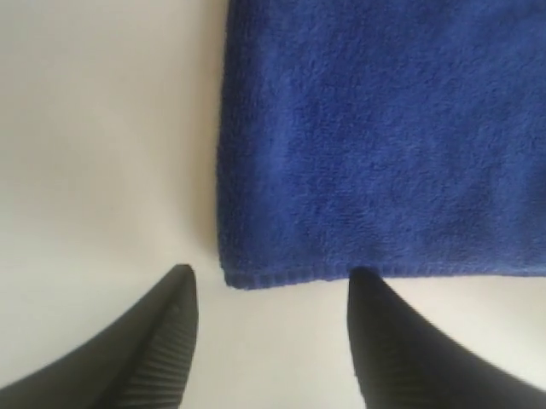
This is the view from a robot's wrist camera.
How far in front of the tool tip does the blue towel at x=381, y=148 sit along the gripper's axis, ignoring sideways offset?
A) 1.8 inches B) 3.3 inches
A

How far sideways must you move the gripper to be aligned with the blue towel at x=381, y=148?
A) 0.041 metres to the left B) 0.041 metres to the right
B

